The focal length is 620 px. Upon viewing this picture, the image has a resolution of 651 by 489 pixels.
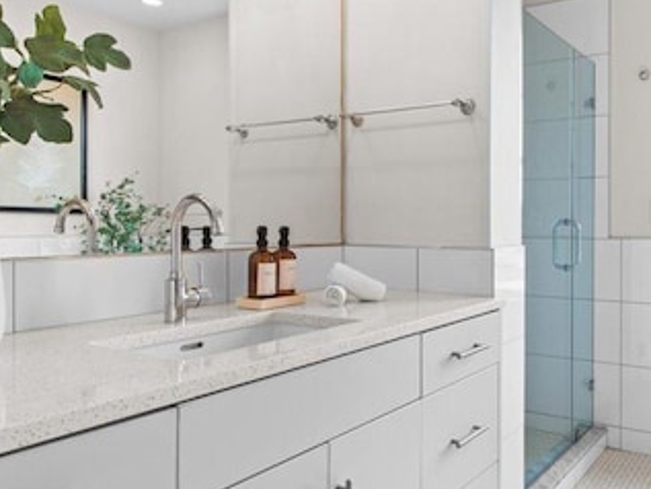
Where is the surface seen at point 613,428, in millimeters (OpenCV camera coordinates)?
(1379, 885, 2788)

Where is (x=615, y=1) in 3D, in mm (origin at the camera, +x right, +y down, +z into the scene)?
(1386, -1173, 2734)

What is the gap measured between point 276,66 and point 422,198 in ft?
2.09

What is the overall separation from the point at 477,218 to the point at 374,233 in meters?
0.40

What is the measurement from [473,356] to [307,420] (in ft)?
2.23

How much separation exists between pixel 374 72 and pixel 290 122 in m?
0.33

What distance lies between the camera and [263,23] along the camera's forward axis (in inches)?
78.6

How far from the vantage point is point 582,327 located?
9.09 ft

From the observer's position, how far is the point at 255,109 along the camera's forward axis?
1978mm

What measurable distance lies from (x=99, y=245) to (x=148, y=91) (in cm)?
40

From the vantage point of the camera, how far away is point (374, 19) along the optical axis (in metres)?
2.09

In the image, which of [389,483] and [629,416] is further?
[629,416]

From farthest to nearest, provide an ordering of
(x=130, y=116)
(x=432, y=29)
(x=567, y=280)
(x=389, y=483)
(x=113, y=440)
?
(x=567, y=280) → (x=432, y=29) → (x=130, y=116) → (x=389, y=483) → (x=113, y=440)

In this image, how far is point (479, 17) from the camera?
1.82 m

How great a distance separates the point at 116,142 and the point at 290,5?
828 mm

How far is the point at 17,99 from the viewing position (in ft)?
3.57

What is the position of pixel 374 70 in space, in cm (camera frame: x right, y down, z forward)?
(18, -60, 210)

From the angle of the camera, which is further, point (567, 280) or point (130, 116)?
point (567, 280)

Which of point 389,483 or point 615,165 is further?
point 615,165

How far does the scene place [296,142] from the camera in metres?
2.10

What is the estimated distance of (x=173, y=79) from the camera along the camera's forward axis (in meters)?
1.71

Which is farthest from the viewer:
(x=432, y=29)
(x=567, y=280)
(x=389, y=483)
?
(x=567, y=280)

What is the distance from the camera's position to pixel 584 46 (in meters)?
2.83
